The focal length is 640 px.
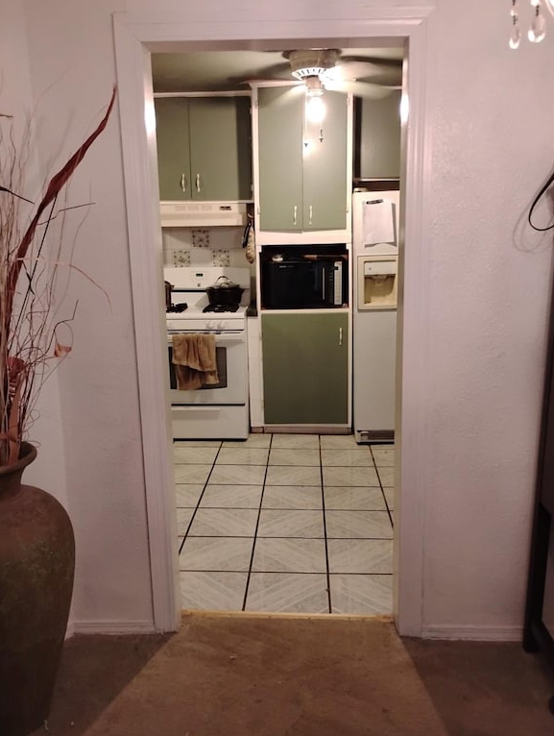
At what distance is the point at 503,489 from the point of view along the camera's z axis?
7.16 feet

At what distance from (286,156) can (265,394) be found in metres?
1.64

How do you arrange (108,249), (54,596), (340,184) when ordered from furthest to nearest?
(340,184), (108,249), (54,596)

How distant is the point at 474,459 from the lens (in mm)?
2168

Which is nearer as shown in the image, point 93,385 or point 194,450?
point 93,385

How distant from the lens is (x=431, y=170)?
2.00 m

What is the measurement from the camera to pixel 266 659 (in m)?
2.17

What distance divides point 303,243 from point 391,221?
60 cm

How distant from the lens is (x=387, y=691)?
2.01 m

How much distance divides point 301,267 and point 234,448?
132 centimetres

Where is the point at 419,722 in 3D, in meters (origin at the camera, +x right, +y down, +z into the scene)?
(0.43, 1.06, 1.89)

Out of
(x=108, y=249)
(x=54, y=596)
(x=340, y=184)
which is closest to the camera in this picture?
(x=54, y=596)

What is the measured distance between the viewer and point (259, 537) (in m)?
3.07

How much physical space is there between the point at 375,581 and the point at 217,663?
82 cm

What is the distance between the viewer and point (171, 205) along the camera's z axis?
454cm

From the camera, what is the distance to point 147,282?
2098 millimetres

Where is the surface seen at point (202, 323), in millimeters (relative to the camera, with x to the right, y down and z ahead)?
(-515, -306, 4371)

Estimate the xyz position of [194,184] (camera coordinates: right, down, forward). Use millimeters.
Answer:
(-584, -1290, 4509)

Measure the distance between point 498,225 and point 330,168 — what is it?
8.02 ft

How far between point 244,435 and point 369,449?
34.5 inches

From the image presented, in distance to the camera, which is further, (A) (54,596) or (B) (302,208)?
(B) (302,208)

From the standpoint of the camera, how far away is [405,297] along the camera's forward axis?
2.08 metres

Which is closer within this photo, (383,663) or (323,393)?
(383,663)
